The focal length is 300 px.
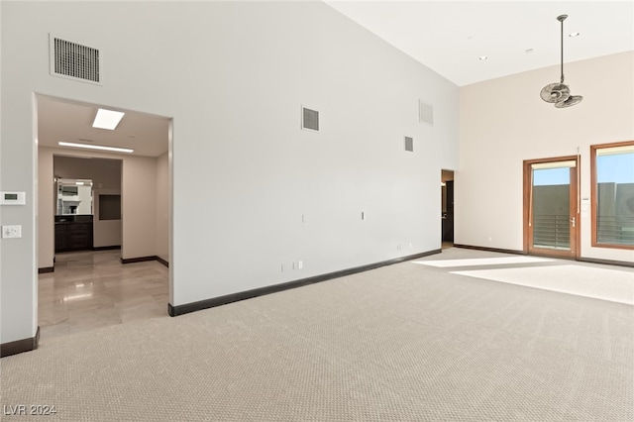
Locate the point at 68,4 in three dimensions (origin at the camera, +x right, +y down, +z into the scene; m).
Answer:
(-2.45, -2.04, 3.00)

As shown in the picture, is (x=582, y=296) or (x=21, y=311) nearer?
(x=21, y=311)

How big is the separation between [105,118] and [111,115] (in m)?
0.24

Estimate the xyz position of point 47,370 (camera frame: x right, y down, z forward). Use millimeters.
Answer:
(-2194, 1300, 2469)

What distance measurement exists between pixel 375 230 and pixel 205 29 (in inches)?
182

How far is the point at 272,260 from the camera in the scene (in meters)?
4.68

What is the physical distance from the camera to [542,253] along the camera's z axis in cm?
802

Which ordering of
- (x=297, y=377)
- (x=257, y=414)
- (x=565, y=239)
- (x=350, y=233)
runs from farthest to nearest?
(x=565, y=239)
(x=350, y=233)
(x=297, y=377)
(x=257, y=414)

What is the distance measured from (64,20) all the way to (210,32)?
1.52m

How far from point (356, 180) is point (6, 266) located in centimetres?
497

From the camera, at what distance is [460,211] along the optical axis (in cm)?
945

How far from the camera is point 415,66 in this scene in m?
7.63

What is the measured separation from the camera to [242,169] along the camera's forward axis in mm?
4285

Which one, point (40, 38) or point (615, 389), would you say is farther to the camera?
point (40, 38)

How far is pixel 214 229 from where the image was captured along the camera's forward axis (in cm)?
402

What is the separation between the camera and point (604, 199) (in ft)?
23.3

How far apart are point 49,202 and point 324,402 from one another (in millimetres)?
6890

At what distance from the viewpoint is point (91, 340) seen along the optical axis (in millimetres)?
3041

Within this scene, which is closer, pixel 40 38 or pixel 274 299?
pixel 40 38

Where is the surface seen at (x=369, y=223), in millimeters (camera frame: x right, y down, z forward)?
(1105, 258, 6336)

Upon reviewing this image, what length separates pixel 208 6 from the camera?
3916 millimetres

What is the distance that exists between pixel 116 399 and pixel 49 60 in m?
3.08

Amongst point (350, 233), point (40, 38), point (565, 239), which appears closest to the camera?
point (40, 38)
